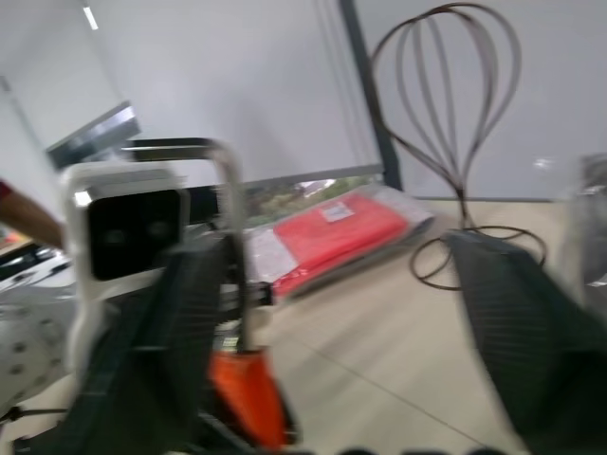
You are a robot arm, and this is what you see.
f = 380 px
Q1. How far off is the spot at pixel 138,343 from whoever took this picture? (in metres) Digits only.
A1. 0.064

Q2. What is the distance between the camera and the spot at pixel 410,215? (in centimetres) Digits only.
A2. 51.1

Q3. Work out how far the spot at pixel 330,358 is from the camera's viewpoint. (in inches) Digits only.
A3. 15.1

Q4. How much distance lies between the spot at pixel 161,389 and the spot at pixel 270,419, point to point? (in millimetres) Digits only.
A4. 59

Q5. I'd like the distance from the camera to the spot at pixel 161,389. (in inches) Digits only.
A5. 2.6

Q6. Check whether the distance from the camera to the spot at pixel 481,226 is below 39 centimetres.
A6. no

